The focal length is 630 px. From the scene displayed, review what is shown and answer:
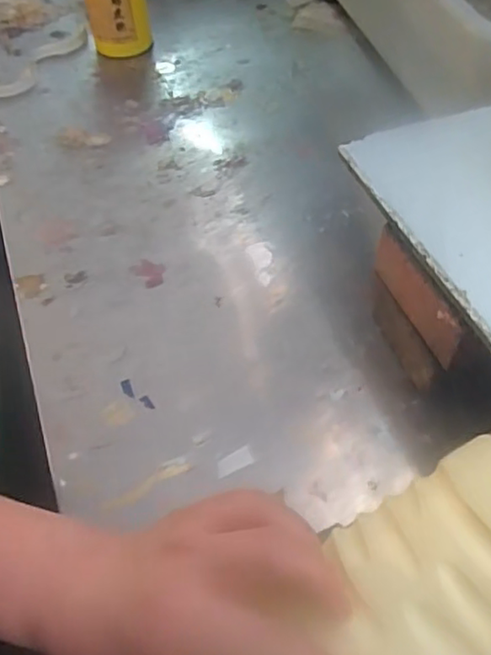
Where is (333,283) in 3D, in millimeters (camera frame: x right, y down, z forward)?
(84, -42, 594)

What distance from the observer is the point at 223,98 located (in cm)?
78.8

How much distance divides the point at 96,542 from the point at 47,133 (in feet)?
1.796

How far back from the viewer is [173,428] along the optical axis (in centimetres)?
50.5

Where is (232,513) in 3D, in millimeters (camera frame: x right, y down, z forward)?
(-6, 87, 306)

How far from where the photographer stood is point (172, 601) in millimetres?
290

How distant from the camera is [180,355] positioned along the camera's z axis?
551 millimetres

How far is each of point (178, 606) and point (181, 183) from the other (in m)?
0.489

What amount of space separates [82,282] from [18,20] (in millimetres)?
509

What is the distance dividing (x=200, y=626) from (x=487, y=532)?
0.134 metres

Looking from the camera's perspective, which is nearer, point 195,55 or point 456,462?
point 456,462

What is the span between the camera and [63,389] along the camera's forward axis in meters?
0.527

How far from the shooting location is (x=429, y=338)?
1.517ft

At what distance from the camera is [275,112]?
77.8 centimetres

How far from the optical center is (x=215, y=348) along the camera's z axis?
556 mm

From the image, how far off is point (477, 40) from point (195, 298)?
1.206 feet

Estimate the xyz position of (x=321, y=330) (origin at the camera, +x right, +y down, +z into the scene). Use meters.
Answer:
(0.068, 0.002, 0.563)

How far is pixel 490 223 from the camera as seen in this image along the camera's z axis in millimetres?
454

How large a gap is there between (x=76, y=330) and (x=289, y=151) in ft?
1.095

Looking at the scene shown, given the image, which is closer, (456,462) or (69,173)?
(456,462)

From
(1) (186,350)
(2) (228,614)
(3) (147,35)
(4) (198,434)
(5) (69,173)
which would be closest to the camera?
(2) (228,614)

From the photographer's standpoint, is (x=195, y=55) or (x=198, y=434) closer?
(x=198, y=434)

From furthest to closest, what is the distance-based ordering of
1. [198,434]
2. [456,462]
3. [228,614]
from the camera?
1. [198,434]
2. [456,462]
3. [228,614]
